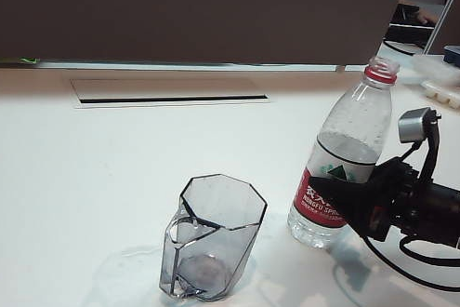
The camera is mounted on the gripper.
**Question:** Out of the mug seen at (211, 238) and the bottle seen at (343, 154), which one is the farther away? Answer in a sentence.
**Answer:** Between the bottle seen at (343, 154) and the mug seen at (211, 238), the one that lies farther from the camera is the bottle.

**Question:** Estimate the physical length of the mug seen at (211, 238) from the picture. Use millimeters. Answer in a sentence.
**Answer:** The physical length of the mug seen at (211, 238) comes to roughly 122 millimeters.

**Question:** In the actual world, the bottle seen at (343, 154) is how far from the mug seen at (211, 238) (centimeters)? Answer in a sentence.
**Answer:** The segment joining the bottle seen at (343, 154) and the mug seen at (211, 238) has a length of 17.1 centimeters.

